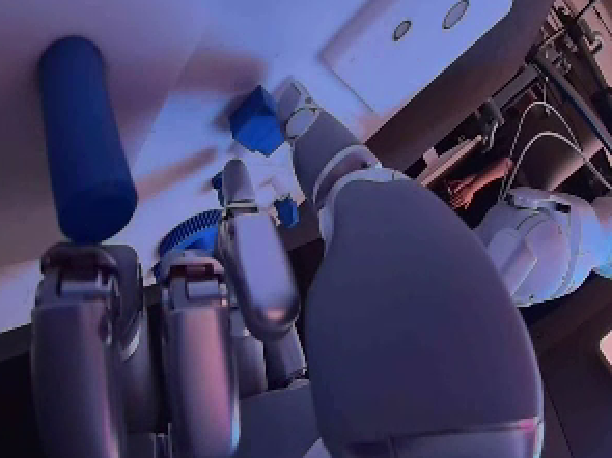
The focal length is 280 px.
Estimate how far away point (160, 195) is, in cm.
14.4
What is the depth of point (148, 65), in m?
0.070
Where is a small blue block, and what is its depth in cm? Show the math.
Pixel: (254, 125)
Edges: (239, 104), (279, 144)
Size in pixels = √((279 − 239)² + (144 − 104)²) = 57 px
True size ≈ 2.5 cm
Distance from the camera = focal length × true size ÷ size in pixels = 280 × 2.5 ÷ 57 = 12.3 cm
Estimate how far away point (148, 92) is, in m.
0.077
